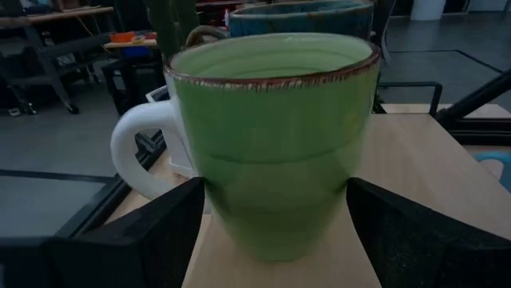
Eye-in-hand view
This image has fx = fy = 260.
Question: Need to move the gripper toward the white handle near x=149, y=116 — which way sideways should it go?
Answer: left

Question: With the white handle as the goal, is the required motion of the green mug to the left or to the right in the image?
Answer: left

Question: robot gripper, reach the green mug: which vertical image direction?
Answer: up

